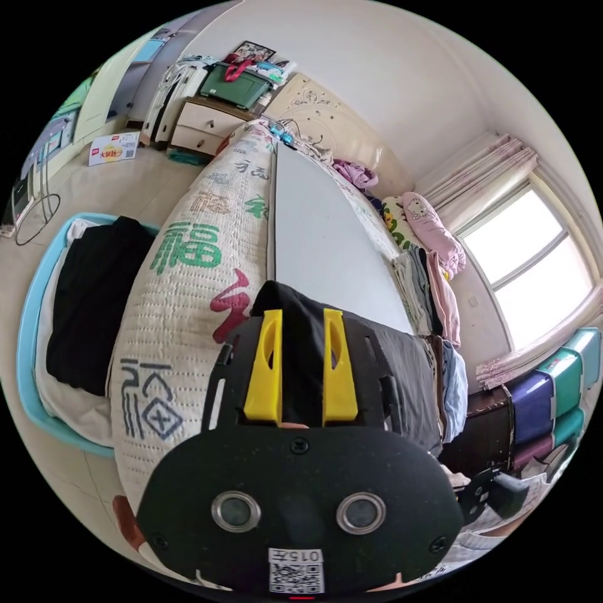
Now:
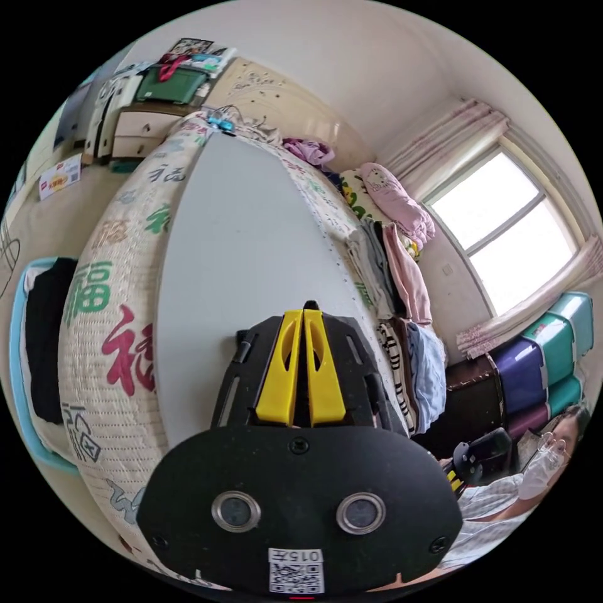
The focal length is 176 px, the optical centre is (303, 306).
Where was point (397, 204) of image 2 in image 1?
[434, 234]
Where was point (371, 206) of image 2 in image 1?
[409, 233]
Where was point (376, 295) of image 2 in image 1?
[417, 314]
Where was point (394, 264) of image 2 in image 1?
[435, 288]
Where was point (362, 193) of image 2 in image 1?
[401, 220]
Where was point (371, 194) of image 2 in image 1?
[410, 222]
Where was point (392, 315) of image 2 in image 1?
[430, 333]
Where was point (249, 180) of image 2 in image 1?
[318, 194]
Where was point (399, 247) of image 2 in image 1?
[439, 273]
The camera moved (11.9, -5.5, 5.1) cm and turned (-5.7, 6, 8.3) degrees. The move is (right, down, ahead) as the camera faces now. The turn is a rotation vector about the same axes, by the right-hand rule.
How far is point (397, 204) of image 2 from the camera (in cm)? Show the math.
Same point in image 1: (434, 234)
Lens distortion: too large to triangulate
Depth by eye ≈ 105.9 cm
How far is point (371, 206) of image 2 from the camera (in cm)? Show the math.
Same point in image 1: (409, 233)
Lens distortion: too large to triangulate
Depth by eye ≈ 121.5 cm
